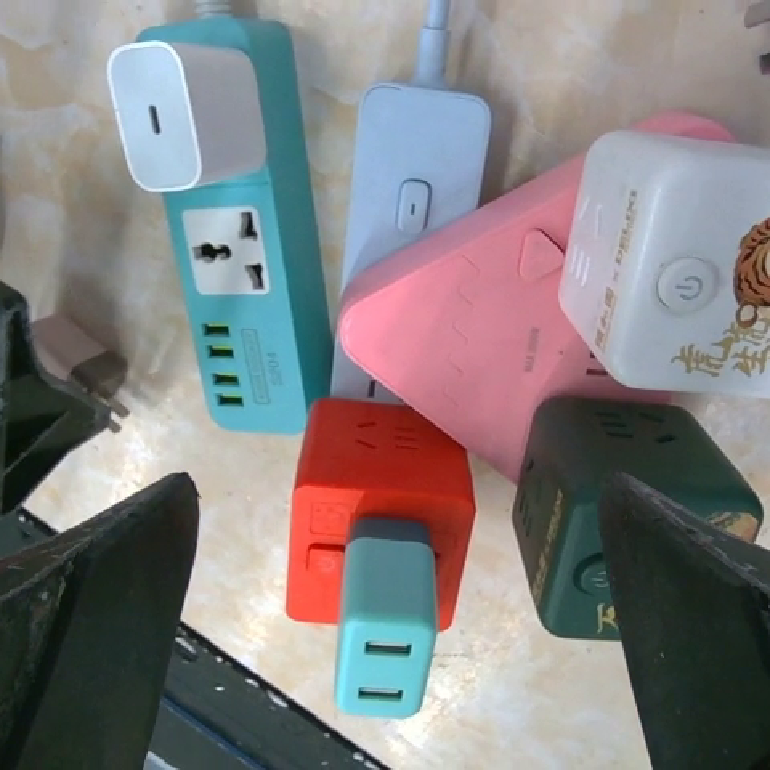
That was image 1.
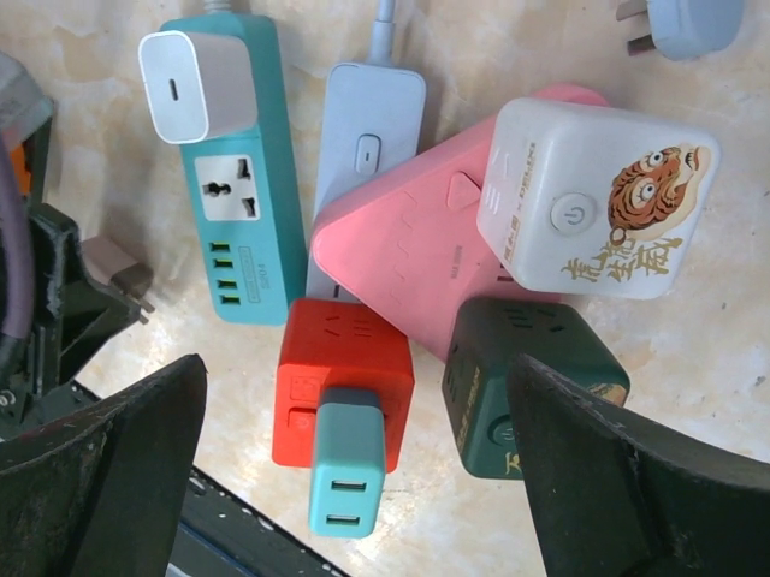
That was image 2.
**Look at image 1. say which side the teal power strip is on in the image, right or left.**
Left

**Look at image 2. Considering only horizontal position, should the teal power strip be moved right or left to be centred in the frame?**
Right

